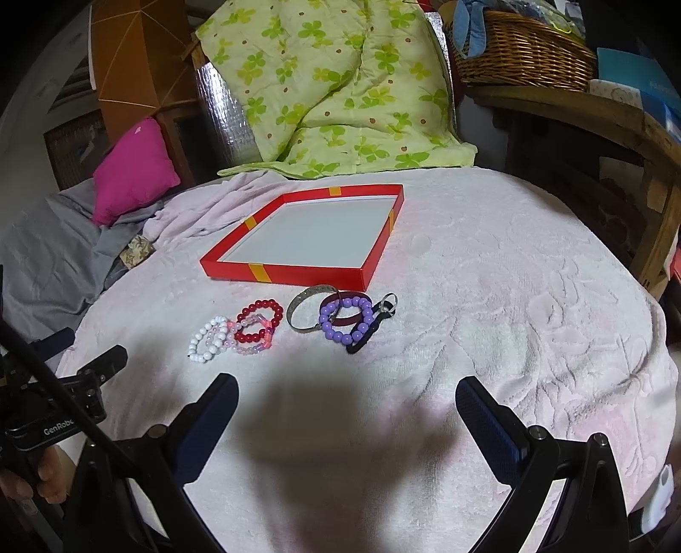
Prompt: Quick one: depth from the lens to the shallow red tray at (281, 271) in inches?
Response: around 11.9 inches

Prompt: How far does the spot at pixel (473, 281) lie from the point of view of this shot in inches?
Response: around 10.7 inches

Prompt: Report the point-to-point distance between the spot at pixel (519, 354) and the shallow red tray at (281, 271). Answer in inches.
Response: around 10.6 inches

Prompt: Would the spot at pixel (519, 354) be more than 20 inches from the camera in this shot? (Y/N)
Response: N

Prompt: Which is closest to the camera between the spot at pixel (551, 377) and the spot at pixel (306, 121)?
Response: the spot at pixel (551, 377)

